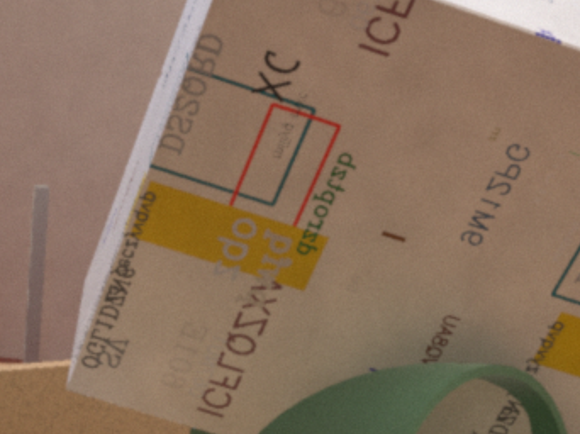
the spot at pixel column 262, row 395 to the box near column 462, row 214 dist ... 9 centimetres
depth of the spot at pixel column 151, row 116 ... 42 centimetres
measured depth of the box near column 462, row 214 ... 39 centimetres
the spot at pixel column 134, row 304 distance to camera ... 40 centimetres
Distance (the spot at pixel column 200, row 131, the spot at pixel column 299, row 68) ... 3 centimetres
